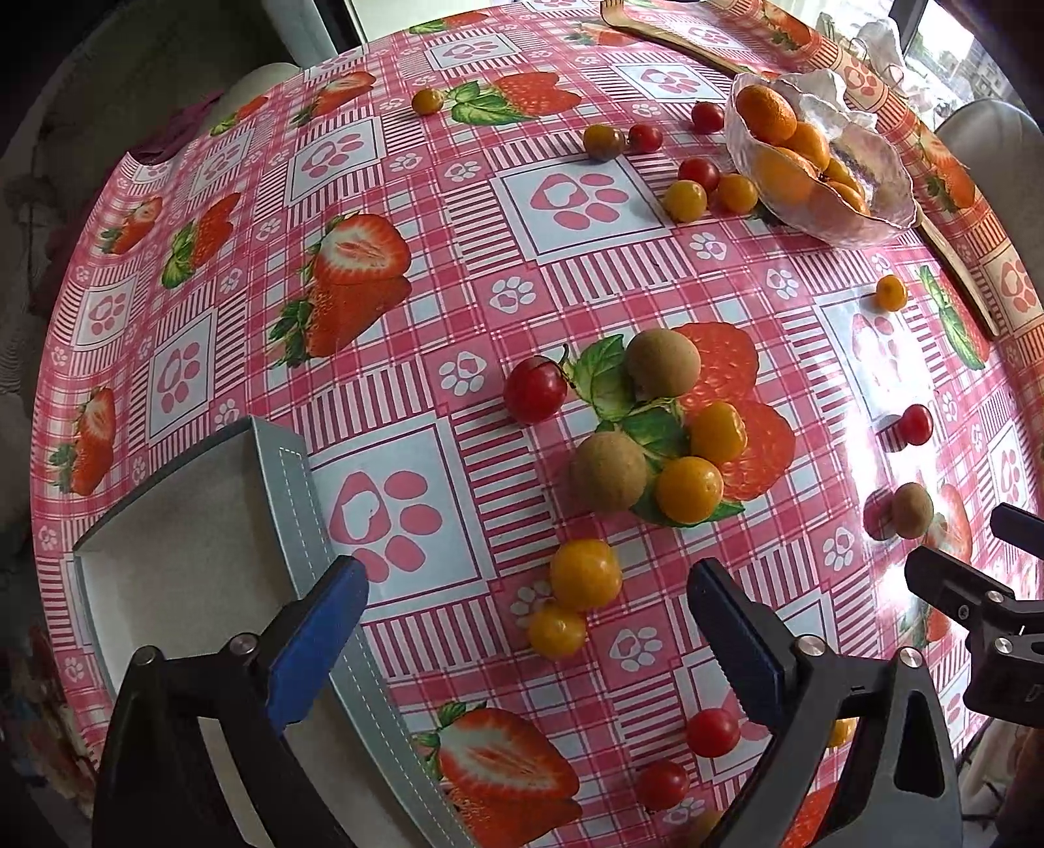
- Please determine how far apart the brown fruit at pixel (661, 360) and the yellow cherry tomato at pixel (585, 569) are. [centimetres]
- around 7.4 centimeters
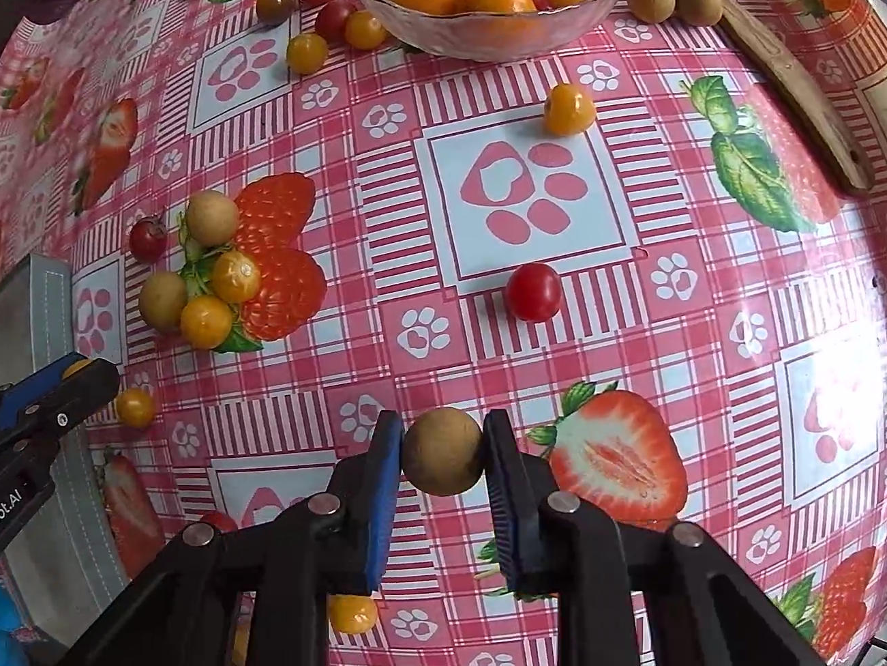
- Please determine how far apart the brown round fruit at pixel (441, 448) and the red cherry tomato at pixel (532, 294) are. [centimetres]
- around 5.9 centimeters
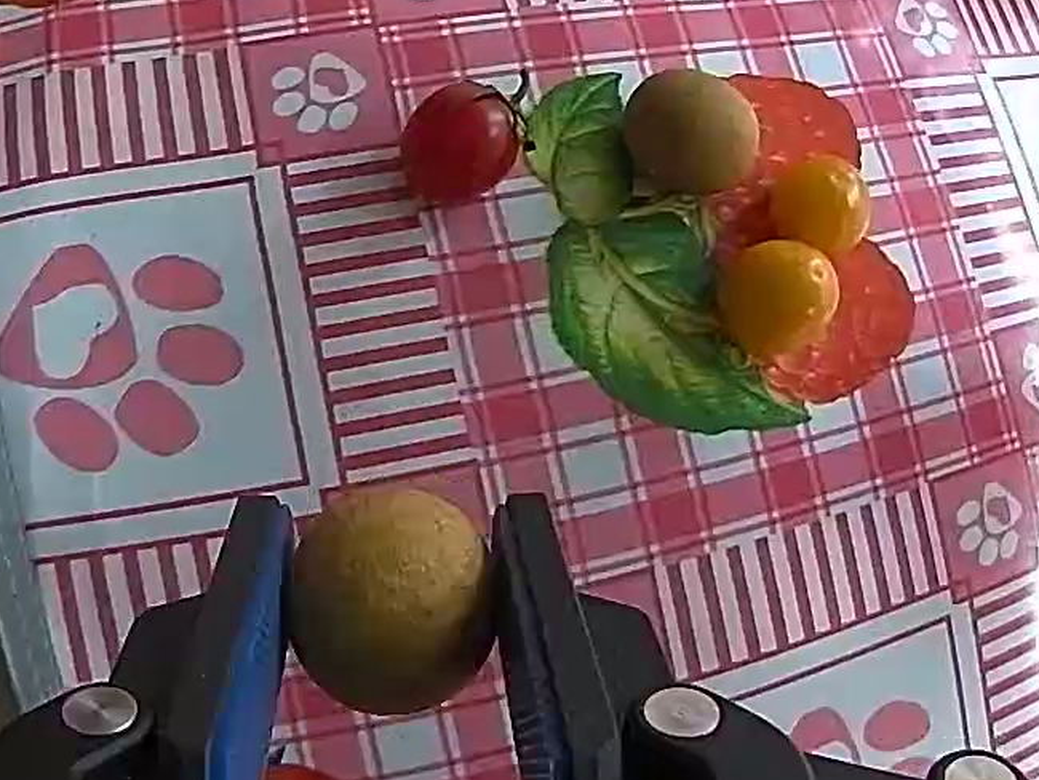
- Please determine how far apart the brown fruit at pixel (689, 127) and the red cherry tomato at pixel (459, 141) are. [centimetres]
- around 4.6 centimeters
